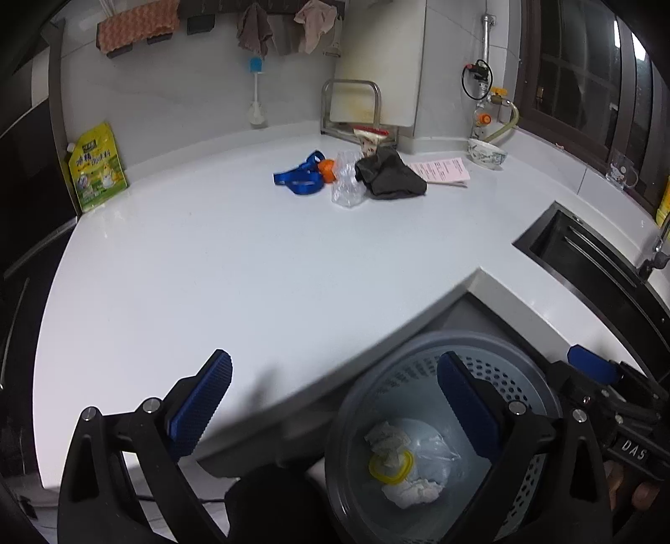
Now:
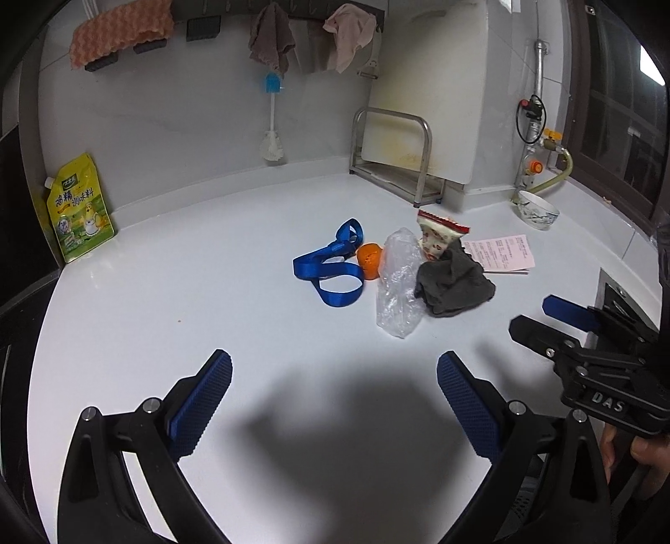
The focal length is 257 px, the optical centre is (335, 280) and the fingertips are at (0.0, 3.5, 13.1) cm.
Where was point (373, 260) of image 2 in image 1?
[329, 167]
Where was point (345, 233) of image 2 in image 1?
[311, 159]
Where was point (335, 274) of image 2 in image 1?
[303, 179]
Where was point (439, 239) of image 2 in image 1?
[370, 143]
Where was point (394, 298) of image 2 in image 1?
[342, 184]
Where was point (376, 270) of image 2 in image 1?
[332, 174]
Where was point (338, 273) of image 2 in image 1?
[305, 178]
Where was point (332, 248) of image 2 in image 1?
[302, 167]
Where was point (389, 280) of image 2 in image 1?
[339, 174]
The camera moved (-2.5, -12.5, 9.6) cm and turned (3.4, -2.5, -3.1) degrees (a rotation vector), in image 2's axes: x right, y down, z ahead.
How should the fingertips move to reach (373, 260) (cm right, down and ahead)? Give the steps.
Match in image 1: (329, 167)
Lens distortion: too large to triangulate
Depth ≈ 26.8 cm
Right of the camera = (x − centre x) × depth / focal length = (373 − 335) × 26.8 / 257 = 4.0 cm
Down from the camera = (y − centre y) × depth / focal length = (260 − 280) × 26.8 / 257 = -2.1 cm
From the fingertips = (right, down, depth) − fingertips = (4.0, -2.1, 26.8) − (0.0, 3.5, 13.1) = (4.0, -5.6, 13.7) cm
Between the fingers? no
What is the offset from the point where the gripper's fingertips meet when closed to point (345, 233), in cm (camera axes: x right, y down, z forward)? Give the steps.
Match in image 1: (311, 159)
Lens distortion: too large to triangulate
Depth ≈ 31.5 cm
Right of the camera ≈ 1.3 cm
Down from the camera ≈ -5.9 cm
From the fingertips = (right, down, depth) − fingertips = (1.3, -5.9, 31.5) − (0.0, 3.5, 13.1) = (1.3, -9.4, 18.4) cm
Between the fingers? no
